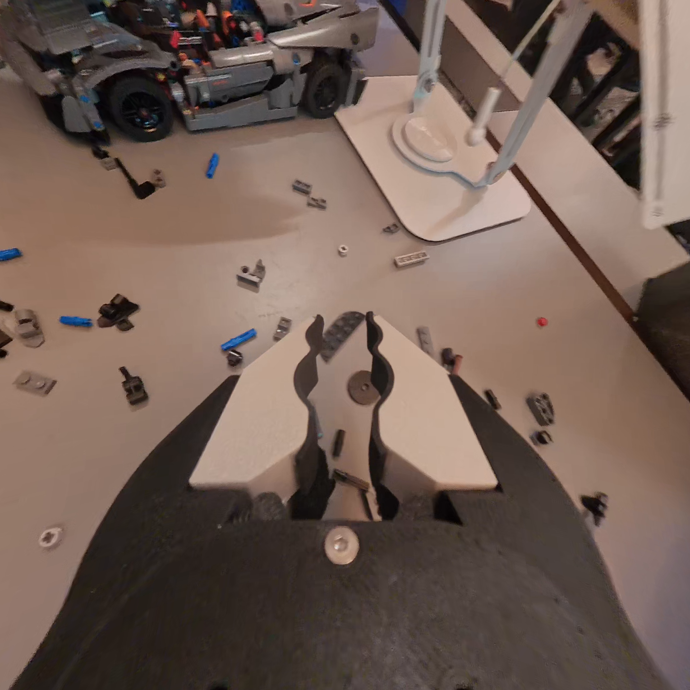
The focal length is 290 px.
The camera sees the point at (316,327) at a depth of 12.2 centimetres.
The estimated depth of the point at (306,447) from the camera is 7.1 centimetres.
Relative to the camera, the point at (199,460) sits at a depth of 6.7 centimetres.
Between the point at (188,126) and the point at (655,262), the one lying at greater depth is the point at (655,262).
The z-distance from the camera to the point at (372,185) is 27.7 centimetres.
The distance of the point at (605,435) from the point at (306,447) is about 27.5 centimetres.
The distance from the point at (655,262) to the point at (188,126) is 50.1 centimetres.
